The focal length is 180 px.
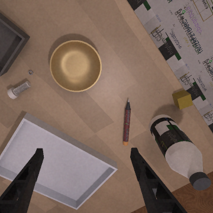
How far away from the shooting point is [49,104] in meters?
0.438

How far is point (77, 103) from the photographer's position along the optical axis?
1.456 ft

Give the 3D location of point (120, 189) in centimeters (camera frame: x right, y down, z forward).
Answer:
(4.3, 26.9, 58.9)

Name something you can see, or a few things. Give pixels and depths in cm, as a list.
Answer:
- marker [126,124]: 46.6 cm
- bolt [18,90]: 39.4 cm
- bowl [75,65]: 39.9 cm
- block [182,99]: 43.3 cm
- bottle [179,151]: 36.0 cm

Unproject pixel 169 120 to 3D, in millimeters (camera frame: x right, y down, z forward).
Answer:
(151, 34, 454)

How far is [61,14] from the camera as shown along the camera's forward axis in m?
0.356

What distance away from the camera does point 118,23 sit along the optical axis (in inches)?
14.80

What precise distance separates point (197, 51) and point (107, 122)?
969 mm

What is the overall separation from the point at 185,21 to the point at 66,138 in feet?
3.334

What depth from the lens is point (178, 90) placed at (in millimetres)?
455

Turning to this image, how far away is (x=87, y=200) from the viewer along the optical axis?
0.599m

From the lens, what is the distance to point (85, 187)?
1.863 ft

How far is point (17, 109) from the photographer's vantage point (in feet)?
1.426
